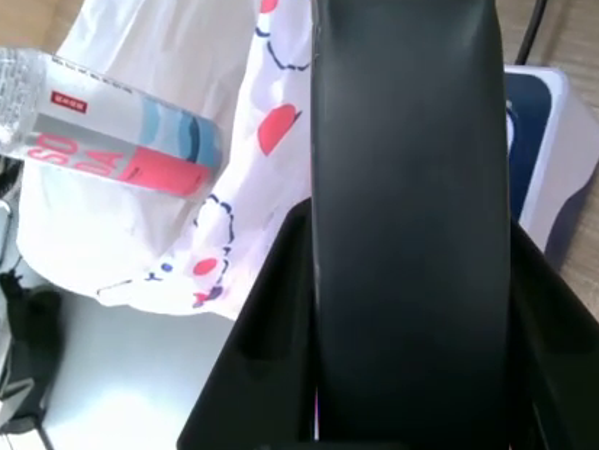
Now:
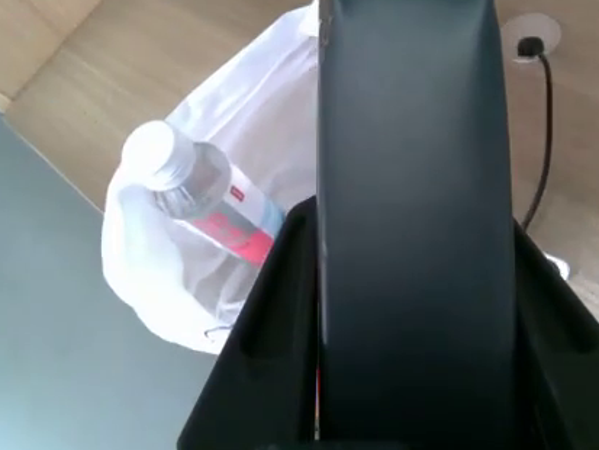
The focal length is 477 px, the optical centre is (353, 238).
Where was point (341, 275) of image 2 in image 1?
moved
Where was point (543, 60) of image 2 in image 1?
out of view
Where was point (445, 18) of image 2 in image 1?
moved
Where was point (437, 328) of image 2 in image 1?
moved
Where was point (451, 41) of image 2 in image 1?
moved
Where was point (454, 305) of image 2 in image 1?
moved
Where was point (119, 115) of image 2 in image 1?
hidden
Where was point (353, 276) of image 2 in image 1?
moved
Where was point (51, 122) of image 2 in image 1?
hidden
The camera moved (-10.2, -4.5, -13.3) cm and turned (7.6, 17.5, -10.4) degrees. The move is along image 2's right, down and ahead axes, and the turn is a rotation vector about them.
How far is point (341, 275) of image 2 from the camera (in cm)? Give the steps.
Same point in image 1: it moved, so can't triangulate
Estimated depth ≈ 8.6 cm
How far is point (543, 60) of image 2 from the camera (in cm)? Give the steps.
Same point in image 1: out of view, so can't triangulate
Estimated depth ≈ 43.6 cm
